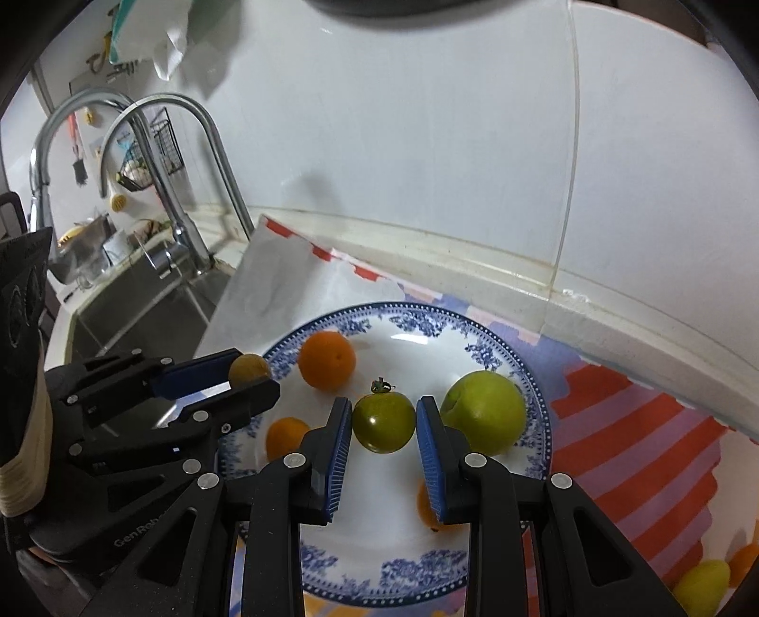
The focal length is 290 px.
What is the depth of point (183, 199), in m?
0.56
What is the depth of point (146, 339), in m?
0.34
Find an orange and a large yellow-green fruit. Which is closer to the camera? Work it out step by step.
Orange: pixel (328, 356), depth ≈ 18.8 cm
Large yellow-green fruit: pixel (483, 403), depth ≈ 13.5 cm
Comparison: 13.5 < 18.8
Closer to the camera: large yellow-green fruit
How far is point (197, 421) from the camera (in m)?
0.10
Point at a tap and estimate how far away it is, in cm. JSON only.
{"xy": [185, 232], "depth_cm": 37.1}
